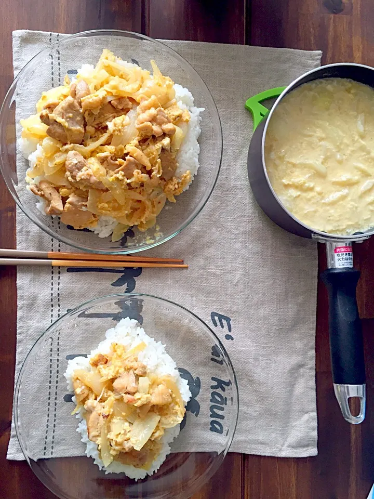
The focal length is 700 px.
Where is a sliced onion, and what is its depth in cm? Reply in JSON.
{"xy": [143, 430], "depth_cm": 71.2}
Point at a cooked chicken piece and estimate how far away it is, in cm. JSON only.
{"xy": [68, 120], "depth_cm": 69.4}
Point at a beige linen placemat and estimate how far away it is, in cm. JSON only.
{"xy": [216, 277], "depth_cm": 80.2}
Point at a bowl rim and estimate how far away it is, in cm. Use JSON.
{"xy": [112, 298], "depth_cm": 76.7}
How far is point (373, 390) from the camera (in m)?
0.819
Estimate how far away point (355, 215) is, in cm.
74.0
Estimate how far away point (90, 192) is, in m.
0.707
